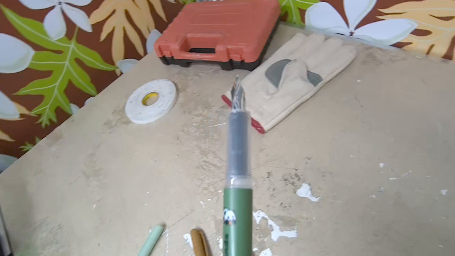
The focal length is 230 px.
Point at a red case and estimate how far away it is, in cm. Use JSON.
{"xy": [219, 33], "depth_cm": 50.0}
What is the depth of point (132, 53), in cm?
66.6
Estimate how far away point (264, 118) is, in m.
0.399
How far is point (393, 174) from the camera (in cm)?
31.0
